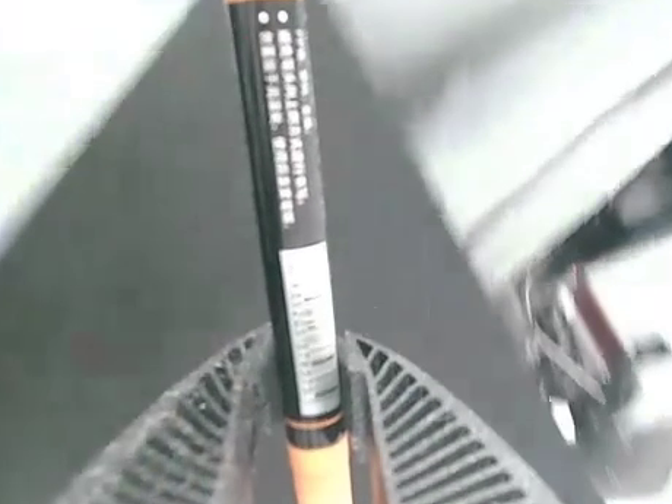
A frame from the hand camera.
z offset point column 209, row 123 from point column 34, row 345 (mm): 99
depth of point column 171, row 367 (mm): 335
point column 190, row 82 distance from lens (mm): 402
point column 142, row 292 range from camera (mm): 340
